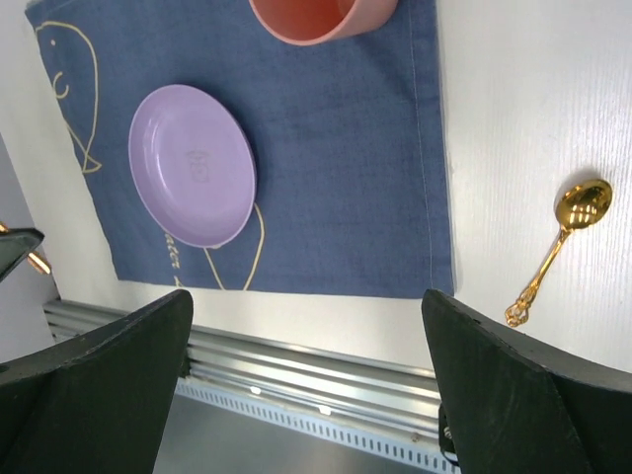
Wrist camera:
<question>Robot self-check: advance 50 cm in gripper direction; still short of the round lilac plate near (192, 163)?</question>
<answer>No</answer>
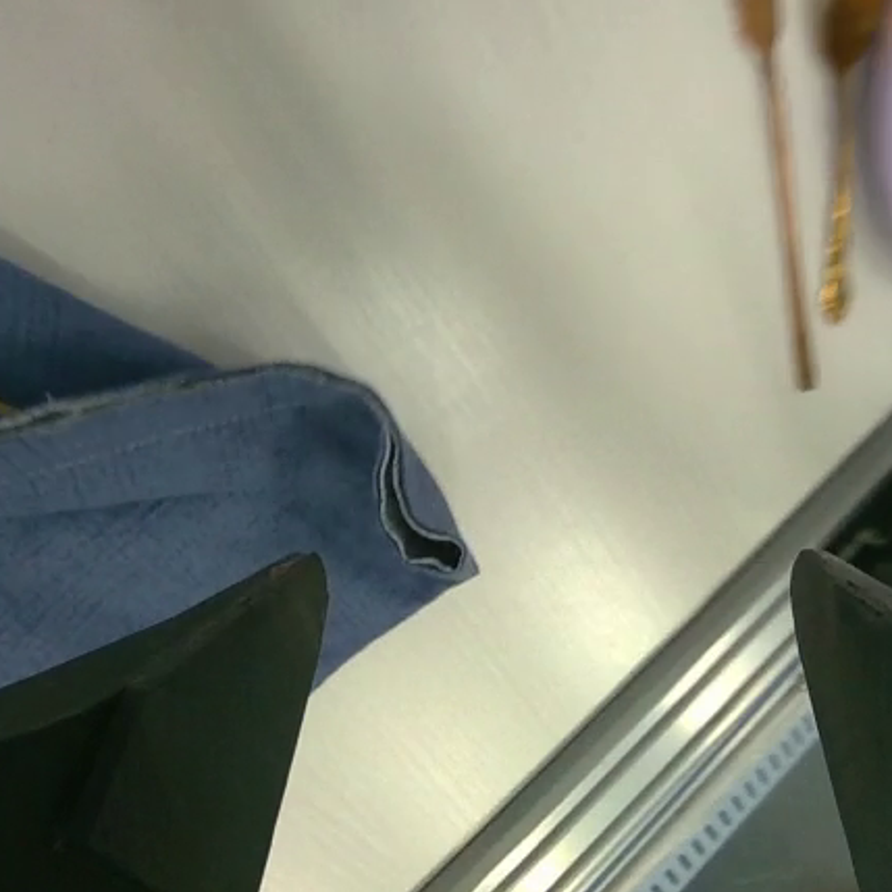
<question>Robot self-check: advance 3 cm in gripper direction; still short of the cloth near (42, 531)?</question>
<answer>Yes</answer>
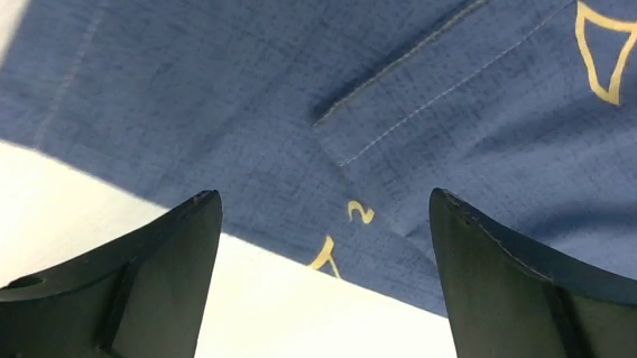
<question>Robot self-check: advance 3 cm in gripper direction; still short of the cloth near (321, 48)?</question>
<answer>Yes</answer>
